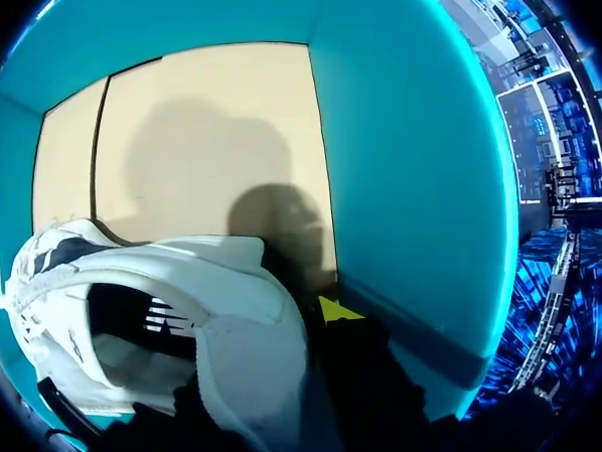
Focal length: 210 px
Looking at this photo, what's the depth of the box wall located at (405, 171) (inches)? Around 3.0 inches.
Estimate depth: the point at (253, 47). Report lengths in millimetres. That's 144 millimetres.
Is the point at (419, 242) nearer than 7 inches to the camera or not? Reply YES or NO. YES
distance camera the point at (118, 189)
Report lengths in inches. 5.0 inches, roughly.
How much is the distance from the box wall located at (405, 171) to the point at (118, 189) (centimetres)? About 20.1 centimetres.
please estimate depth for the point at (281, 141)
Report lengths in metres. Depth: 0.156 metres.
